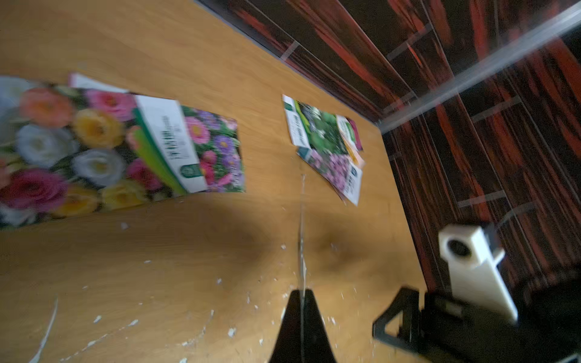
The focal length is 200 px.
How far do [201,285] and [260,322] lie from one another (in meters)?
0.09

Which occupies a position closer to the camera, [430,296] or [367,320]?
[430,296]

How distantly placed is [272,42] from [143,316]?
1.638ft

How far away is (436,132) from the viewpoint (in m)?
0.70

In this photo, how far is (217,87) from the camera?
0.34 meters

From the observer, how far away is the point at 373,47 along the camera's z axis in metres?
0.52

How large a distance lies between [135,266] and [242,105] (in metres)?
0.27

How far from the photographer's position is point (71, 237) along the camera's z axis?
0.17 m

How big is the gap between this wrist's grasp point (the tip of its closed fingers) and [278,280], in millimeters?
215

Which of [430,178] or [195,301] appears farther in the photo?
[430,178]

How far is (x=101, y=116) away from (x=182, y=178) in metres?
0.10

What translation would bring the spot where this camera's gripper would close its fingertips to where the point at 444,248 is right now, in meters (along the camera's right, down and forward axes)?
(0.147, 0.010, 0.110)

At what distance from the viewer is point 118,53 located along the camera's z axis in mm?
249

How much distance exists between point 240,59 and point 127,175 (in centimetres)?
29.7

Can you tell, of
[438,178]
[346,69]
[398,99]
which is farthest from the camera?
[398,99]

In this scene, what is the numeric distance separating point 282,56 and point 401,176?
22.50 inches

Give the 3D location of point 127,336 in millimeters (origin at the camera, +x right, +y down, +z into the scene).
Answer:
(-148, 123, 175)

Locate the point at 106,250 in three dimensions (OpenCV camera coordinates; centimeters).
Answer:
(-17.4, 5.6, 18.4)

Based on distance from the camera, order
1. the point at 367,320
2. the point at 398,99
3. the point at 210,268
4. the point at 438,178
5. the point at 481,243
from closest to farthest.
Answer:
the point at 481,243, the point at 210,268, the point at 367,320, the point at 438,178, the point at 398,99

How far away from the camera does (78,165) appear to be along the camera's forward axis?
0.624 feet

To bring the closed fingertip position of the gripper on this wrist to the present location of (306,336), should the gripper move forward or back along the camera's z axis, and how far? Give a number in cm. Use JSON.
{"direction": "back", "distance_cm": 2.8}

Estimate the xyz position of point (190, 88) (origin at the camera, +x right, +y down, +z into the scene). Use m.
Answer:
(-0.159, -0.133, 0.301)

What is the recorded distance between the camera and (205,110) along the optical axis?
0.30 meters

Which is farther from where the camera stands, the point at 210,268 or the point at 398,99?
the point at 398,99

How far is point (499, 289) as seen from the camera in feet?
0.59

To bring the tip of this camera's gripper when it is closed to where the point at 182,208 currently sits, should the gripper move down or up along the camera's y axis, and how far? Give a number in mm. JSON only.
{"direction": "up", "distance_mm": 23}

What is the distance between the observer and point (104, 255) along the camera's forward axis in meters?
0.18
